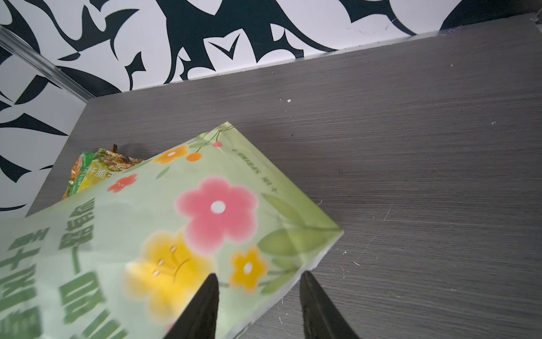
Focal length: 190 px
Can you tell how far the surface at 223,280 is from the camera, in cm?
16.3 centimeters.
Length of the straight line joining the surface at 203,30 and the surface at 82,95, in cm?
55.5 centimeters.
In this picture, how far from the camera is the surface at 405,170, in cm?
27.9 centimeters.
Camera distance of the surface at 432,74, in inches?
12.8 inches.
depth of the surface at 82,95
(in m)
0.679 meters.
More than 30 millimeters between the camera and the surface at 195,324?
Yes.
